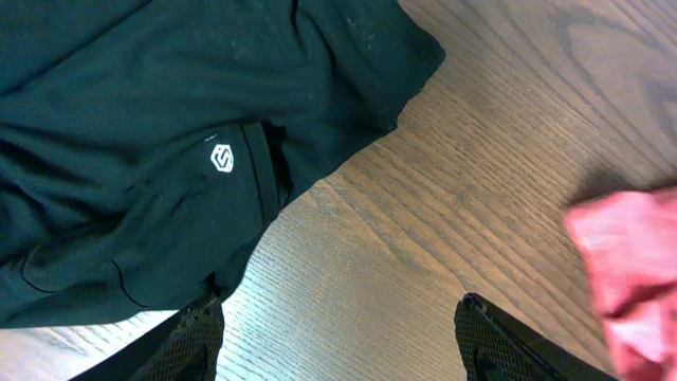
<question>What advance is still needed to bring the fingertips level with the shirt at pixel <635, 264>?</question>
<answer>around 168 millimeters</answer>
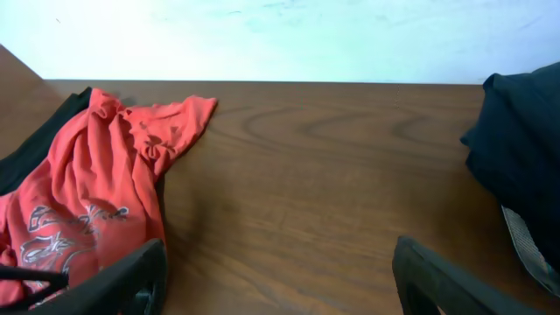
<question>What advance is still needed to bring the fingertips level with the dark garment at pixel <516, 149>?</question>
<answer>around 160 millimeters</answer>
